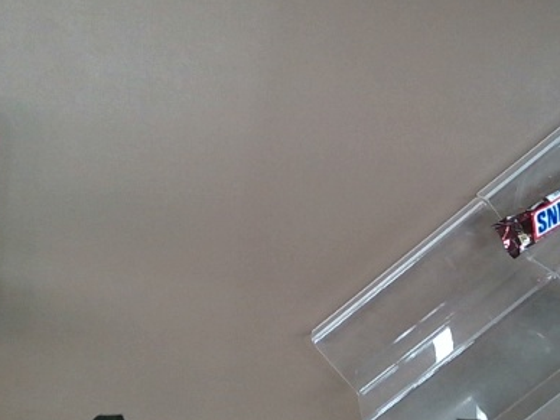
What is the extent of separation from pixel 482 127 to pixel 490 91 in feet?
0.120

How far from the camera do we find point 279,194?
23.64 inches

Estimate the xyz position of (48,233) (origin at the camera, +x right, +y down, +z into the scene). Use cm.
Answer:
(-24.2, 2.5, 63.3)

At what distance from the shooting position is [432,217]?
586 millimetres

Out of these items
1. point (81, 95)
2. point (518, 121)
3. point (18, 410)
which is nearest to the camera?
point (518, 121)

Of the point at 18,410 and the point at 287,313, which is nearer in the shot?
the point at 287,313

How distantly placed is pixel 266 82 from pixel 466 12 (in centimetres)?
21.2

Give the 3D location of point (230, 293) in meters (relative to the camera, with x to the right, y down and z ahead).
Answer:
(-0.052, 0.089, 0.617)

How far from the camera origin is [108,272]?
0.628 metres

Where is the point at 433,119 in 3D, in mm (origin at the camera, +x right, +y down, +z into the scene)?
(157, -93, 575)

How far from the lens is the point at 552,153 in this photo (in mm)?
559

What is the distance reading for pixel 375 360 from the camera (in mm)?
599

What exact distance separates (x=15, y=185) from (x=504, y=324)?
53.5 centimetres

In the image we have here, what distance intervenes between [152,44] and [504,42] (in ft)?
1.158

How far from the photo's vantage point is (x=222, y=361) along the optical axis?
0.626 meters

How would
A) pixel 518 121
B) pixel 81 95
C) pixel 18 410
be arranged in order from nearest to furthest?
pixel 518 121 < pixel 81 95 < pixel 18 410

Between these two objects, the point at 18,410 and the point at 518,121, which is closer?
the point at 518,121

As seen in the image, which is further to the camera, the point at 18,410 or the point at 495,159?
the point at 18,410

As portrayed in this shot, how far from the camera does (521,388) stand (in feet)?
1.939

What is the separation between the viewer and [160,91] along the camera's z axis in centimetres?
60.2

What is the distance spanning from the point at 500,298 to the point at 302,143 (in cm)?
26.2

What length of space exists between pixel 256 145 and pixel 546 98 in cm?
29.9

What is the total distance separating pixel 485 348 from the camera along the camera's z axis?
23.32 inches
